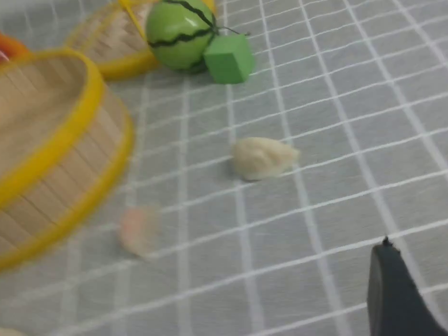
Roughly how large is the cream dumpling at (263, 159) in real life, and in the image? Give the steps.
Actual span ≈ 5.2 cm
Endpoints: (231, 159), (298, 159)
Apparent span = 298 - 231 = 67 px
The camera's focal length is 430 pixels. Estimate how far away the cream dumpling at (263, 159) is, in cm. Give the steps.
Depth = focal length * actual span / apparent span = 430 * 5.2 / 67 = 33.4 cm
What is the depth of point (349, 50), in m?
0.42
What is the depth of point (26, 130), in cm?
44.4
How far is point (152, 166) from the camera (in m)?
0.39
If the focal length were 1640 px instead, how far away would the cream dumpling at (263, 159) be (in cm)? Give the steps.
Depth = focal length * actual span / apparent span = 1640 * 5.2 / 67 = 127.3 cm
